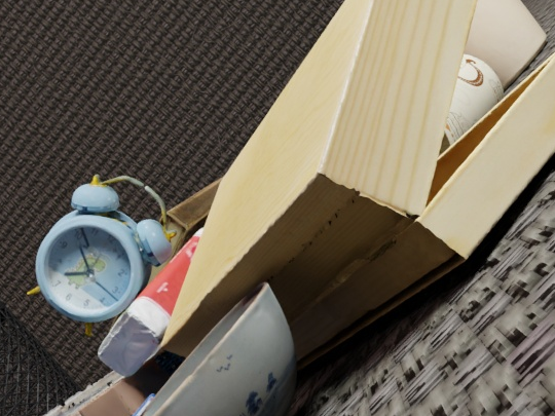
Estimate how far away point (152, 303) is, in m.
0.71
